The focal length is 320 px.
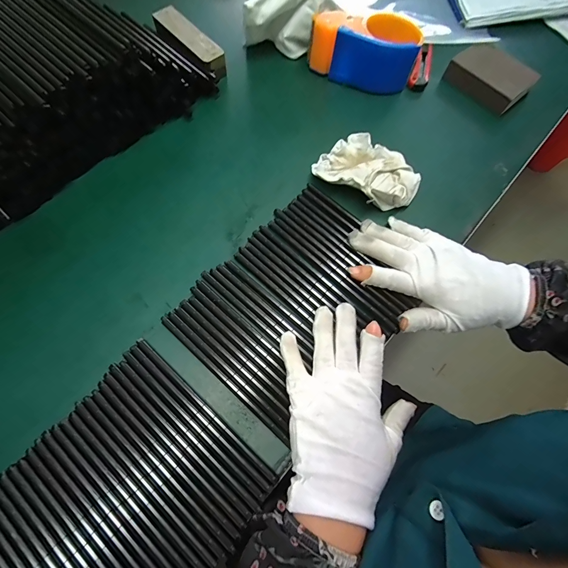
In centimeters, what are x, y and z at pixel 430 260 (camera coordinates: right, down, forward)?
(14.2, -2.3, 31.1)

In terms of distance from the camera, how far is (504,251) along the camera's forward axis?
1.346m

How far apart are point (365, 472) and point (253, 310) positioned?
16.4cm

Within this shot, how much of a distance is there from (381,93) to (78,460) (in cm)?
53.9

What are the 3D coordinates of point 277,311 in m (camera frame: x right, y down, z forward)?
(-0.006, 0.027, 0.313)

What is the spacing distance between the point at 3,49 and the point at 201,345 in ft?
1.159

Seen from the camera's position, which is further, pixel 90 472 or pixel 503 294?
pixel 503 294

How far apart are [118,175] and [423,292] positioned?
14.00 inches

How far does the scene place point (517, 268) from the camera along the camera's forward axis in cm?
30.7

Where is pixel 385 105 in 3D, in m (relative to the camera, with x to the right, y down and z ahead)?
(0.143, -0.250, 0.447)

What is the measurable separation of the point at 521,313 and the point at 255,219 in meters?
0.274

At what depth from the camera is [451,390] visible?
3.454 ft

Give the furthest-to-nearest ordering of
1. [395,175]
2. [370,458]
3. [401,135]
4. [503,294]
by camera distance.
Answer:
[401,135], [395,175], [503,294], [370,458]

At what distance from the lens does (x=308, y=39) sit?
0.426 metres

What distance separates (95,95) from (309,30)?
27.9cm

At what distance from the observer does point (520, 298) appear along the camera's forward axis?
0.290 metres

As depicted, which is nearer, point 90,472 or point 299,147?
point 90,472

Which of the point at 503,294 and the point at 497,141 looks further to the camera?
the point at 497,141

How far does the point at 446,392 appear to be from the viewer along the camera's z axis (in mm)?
1060

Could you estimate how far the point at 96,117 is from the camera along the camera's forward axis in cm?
33.6

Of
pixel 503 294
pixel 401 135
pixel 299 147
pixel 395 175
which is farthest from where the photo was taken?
pixel 401 135

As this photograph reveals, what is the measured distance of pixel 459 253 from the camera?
0.315 m

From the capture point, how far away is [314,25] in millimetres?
401
